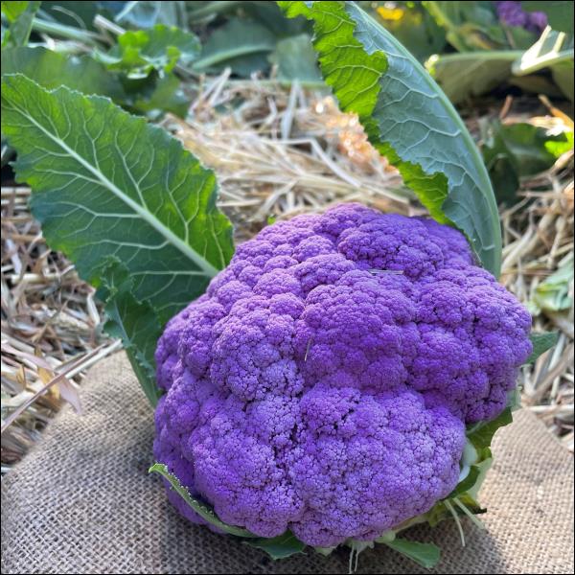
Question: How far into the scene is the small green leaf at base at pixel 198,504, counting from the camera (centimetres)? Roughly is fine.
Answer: 53

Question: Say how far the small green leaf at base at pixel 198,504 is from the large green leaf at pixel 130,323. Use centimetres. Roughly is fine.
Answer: 11

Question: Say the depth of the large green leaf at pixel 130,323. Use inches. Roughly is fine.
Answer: 23

